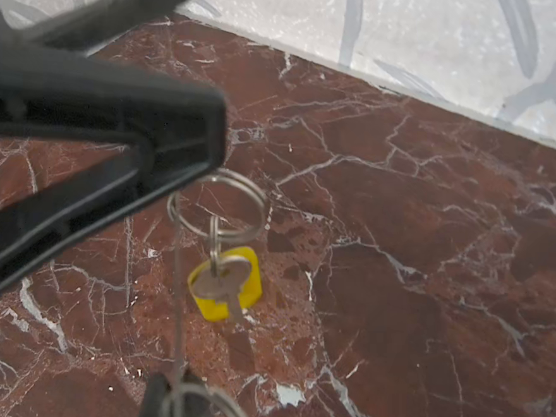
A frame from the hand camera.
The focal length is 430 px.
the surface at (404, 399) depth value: 0.366m
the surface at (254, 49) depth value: 0.656m
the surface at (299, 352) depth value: 0.381m
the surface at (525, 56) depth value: 0.526m
